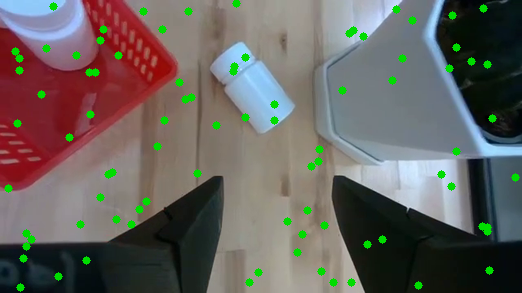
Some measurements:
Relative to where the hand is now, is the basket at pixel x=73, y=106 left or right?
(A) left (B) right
A
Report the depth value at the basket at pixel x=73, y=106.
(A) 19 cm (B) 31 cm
A
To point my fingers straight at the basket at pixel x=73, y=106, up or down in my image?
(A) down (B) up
B
